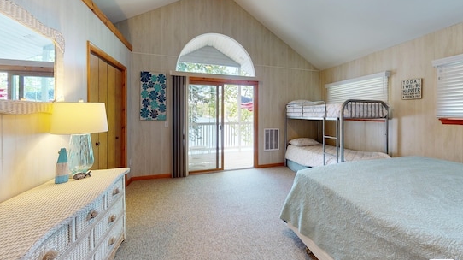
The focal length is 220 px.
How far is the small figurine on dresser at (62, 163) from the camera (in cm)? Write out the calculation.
Opposite edges: (61, 147), (61, 183)
Real size: about 26.2 cm
Size in the image = 183 - 147 = 36 px
Depth = focal length * real size / size in the image = 220 * 26.2 / 36 = 160.1 cm
